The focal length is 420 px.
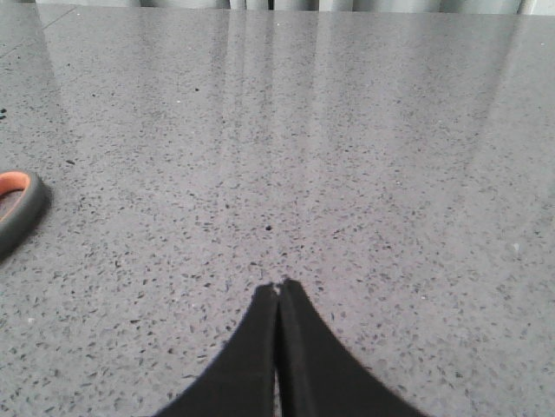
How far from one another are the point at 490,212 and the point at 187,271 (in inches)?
6.16

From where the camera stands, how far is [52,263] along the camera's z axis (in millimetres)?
186

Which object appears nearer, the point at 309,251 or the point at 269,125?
the point at 309,251

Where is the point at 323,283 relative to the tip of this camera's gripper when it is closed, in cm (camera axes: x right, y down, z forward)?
(1.7, 0.4, 6.3)

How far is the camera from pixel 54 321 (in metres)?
0.162

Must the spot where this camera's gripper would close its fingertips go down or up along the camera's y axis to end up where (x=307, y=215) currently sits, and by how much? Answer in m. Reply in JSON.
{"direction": "up", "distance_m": 0.024}

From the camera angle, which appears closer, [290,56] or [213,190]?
[213,190]

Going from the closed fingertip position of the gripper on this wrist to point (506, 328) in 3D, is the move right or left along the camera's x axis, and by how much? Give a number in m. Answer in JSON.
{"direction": "right", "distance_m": 0.086}

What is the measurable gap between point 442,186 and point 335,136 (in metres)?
0.078

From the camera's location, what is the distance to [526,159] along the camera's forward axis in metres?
0.266

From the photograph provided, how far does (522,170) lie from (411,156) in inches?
2.53

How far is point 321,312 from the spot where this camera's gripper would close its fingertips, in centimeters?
5.5

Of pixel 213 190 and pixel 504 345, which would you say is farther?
pixel 213 190

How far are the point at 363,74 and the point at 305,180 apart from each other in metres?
0.177

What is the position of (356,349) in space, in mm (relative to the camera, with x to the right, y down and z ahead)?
(28, 55, 156)

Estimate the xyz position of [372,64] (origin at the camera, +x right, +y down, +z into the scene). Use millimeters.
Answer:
(85, -124, 394)

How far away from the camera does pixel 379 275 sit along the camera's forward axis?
0.185m

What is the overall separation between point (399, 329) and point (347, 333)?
2.0 centimetres

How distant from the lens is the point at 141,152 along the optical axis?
260mm

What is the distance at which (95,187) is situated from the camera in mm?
231

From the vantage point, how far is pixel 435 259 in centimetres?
19.4

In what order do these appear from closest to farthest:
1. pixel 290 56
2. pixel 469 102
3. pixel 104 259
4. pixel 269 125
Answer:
1. pixel 104 259
2. pixel 269 125
3. pixel 469 102
4. pixel 290 56

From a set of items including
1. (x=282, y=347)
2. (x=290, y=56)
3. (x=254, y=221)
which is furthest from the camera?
(x=290, y=56)

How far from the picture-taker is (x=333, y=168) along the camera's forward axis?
0.251 metres

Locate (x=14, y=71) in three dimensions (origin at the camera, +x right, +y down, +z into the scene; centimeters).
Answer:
(-22.3, -10.7, 35.8)

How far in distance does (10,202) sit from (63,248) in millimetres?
51

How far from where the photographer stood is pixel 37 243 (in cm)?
19.5
